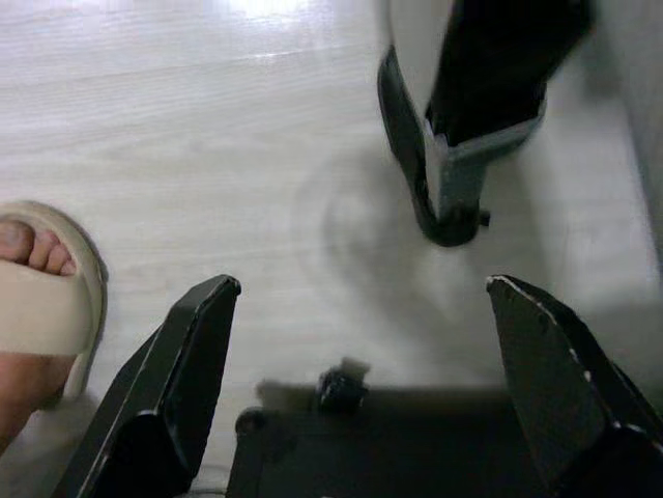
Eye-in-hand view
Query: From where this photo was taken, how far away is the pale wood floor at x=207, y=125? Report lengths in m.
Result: 0.402m
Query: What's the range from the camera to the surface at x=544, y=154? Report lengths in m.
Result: 0.425m
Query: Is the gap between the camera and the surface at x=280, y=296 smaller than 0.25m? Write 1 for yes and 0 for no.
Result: 0
